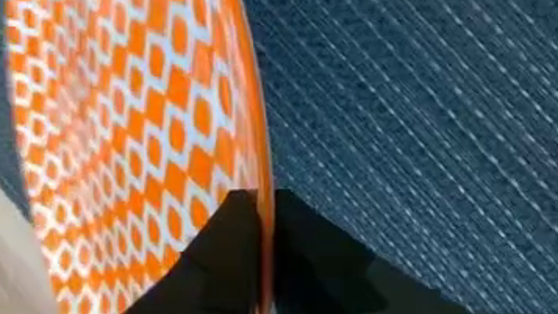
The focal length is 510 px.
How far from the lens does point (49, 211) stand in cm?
17.9

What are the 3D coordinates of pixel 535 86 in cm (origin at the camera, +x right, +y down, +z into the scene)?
(8.2, -2.3, 17.3)

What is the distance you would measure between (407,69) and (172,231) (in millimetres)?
101

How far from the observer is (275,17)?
191 mm

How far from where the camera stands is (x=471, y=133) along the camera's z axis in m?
0.19

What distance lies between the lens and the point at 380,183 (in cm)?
20.7

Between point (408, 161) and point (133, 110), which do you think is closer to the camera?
point (133, 110)

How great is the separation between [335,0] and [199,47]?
0.239 feet

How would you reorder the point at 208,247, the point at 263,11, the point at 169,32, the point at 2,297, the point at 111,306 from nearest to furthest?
the point at 208,247 → the point at 169,32 → the point at 111,306 → the point at 263,11 → the point at 2,297

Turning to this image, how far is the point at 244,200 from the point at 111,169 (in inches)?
2.95

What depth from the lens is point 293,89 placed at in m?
0.20

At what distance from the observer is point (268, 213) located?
3.69 inches

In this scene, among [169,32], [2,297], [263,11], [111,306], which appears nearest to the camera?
[169,32]

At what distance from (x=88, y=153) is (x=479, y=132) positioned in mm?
135

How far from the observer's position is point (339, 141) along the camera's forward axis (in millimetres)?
205

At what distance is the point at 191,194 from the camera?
5.34 inches

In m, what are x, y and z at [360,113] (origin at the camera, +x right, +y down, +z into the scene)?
(0.030, -0.017, 0.197)

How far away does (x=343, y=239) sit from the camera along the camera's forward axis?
0.08m

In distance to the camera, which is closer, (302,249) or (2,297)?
(302,249)

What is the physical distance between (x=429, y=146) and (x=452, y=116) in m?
0.01

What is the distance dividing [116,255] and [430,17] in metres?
0.13

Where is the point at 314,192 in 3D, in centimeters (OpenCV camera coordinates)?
(1.4, 1.5, 21.9)

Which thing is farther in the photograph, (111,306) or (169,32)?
(111,306)
